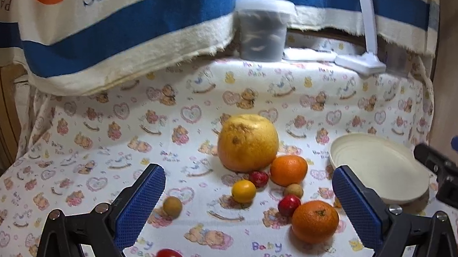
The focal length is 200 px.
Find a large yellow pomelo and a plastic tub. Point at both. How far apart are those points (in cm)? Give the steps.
Large yellow pomelo: at (249, 138), depth ≈ 24.8 cm
Plastic tub: at (263, 17), depth ≈ 29.1 cm
Difference in the image plane ≈ 18.4 cm
Depth difference = 29.1 - 24.8 = 4.3 cm
Distance = √(difference in the image plane² + depth difference²) = √(18.4² + 4.3²) = 18.9 cm
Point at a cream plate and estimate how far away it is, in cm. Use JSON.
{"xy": [385, 166], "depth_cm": 28.1}
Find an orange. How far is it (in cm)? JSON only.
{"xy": [315, 220], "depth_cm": 16.1}
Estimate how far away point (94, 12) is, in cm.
20.2
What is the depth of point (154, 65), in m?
0.252
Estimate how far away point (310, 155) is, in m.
0.331
